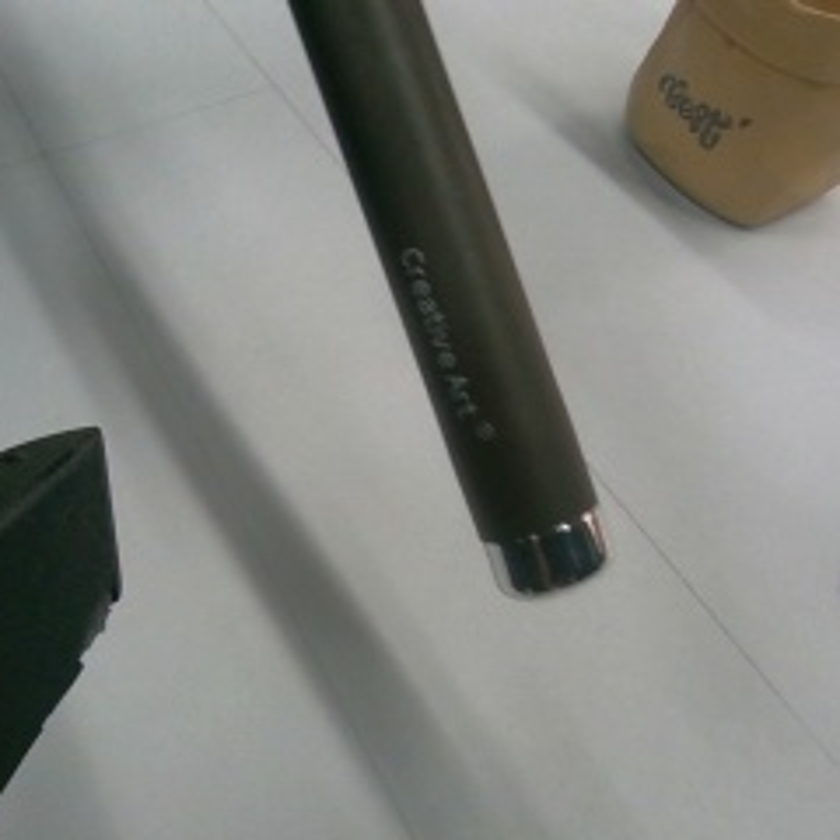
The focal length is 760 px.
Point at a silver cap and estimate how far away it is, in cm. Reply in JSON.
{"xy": [547, 561], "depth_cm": 10.5}
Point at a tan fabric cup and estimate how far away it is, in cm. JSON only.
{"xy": [768, 82], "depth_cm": 23.3}
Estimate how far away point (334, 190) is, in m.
0.275
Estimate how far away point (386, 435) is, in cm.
21.9
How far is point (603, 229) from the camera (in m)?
0.272
